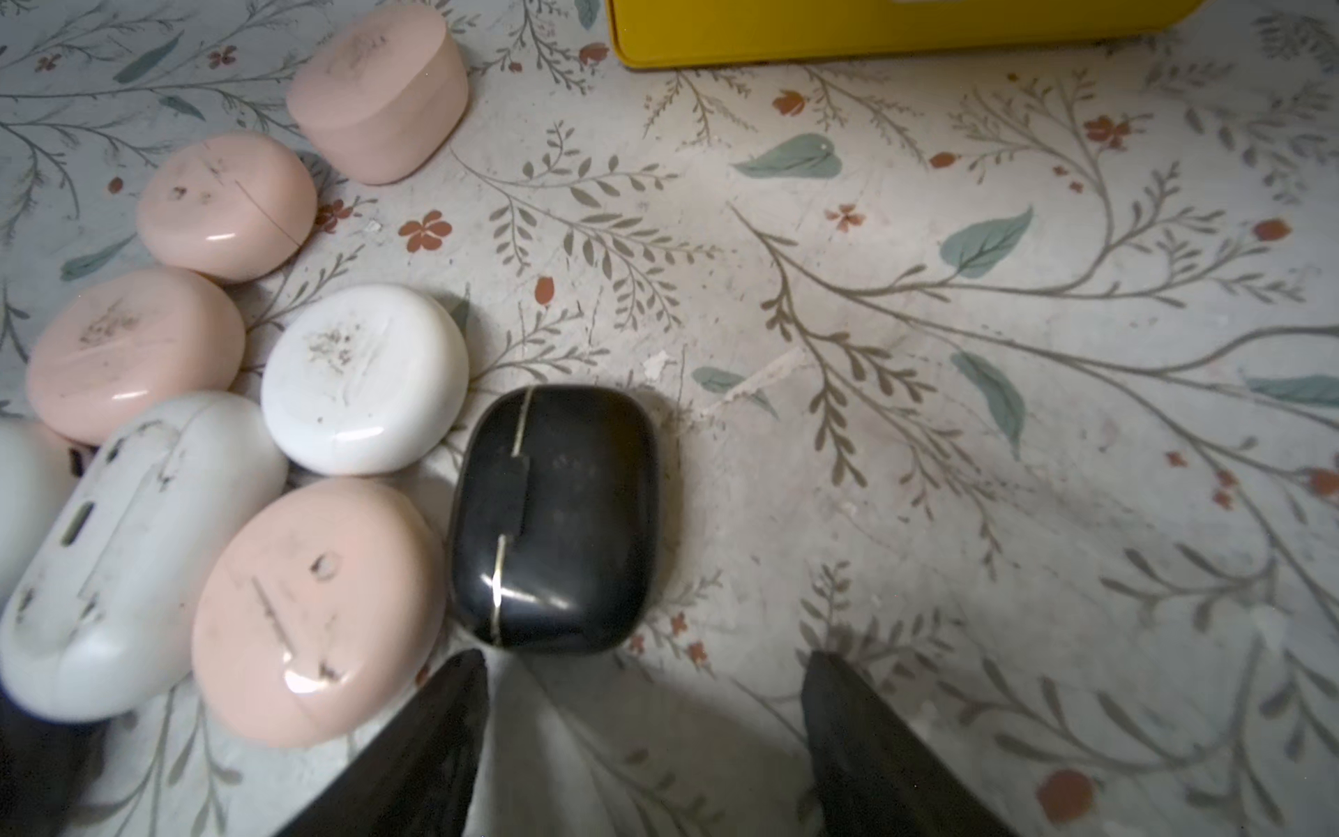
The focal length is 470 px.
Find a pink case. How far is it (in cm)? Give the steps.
Position in the image: (379, 94)
Endpoints: (319, 151), (451, 38)
Size in pixels = sqrt((451 - 319)**2 + (151 - 38)**2) = 174 px
Real size ~ 5.5 cm
Distance = focal length * real size / size in pixels = 470 * 5.5 / 174 = 14.9 cm
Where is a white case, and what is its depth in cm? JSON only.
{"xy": [188, 469], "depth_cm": 10.5}
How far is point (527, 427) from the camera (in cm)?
10.0
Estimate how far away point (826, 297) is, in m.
0.133
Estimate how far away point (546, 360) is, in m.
0.133
